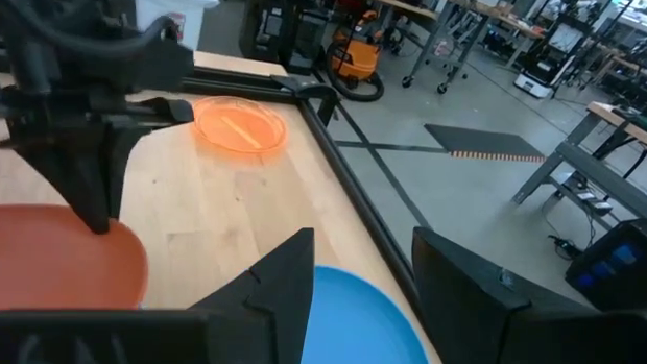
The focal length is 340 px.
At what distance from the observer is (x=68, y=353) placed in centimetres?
3.7

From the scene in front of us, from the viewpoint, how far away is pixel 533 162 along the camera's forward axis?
2981 millimetres

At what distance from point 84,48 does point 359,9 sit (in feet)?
9.914

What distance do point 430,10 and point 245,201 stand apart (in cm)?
320.6

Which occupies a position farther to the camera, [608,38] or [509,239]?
[608,38]

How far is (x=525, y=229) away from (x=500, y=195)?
12.05 inches

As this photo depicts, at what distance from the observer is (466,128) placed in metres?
3.053

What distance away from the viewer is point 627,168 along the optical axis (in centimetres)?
236.5

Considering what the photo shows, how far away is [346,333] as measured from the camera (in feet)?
1.099

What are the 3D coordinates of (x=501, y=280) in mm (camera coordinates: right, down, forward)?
(37, 20, 69)

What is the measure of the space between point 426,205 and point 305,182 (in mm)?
1597

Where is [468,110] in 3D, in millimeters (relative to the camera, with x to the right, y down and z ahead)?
(1494, -744, 3458)

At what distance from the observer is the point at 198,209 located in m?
0.398

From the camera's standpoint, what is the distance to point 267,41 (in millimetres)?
2645

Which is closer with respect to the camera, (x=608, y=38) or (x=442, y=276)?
(x=442, y=276)

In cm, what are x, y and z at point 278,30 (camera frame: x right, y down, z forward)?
(-35.1, -117.3, 261.9)

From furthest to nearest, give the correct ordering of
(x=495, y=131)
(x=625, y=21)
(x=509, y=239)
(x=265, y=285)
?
(x=625, y=21) → (x=495, y=131) → (x=509, y=239) → (x=265, y=285)

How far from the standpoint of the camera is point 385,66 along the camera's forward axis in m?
3.701

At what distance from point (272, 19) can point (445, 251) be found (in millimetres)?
2790

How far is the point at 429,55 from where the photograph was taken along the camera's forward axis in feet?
11.135

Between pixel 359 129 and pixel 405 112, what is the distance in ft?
2.340

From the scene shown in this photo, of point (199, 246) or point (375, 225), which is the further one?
point (375, 225)

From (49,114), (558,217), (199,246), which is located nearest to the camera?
(49,114)
